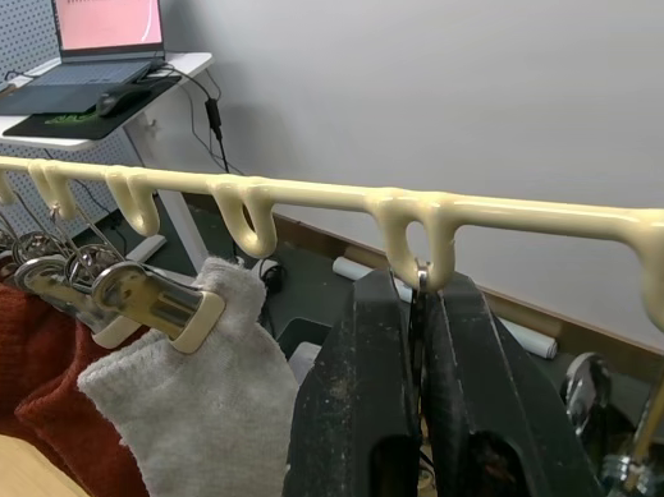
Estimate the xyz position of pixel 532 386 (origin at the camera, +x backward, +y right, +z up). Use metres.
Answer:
(-0.065, 0.026, -0.018)

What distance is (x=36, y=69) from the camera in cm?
127.1

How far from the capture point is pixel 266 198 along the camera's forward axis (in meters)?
0.10

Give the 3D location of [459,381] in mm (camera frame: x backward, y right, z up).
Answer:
(-65, 17, -17)

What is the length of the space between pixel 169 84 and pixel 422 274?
1016 millimetres

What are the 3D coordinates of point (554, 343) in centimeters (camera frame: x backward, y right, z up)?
(-102.2, 46.2, -19.6)

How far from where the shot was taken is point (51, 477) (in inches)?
14.86

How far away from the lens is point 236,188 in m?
0.10

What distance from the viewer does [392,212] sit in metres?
0.09

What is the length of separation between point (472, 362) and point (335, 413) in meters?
0.02

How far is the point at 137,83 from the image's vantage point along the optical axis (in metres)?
1.03

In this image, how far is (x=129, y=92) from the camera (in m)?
0.95

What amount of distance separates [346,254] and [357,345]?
4.189 ft

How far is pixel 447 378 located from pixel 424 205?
28 mm

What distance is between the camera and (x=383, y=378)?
6.6 centimetres

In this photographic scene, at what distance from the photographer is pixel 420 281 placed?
8.6 centimetres
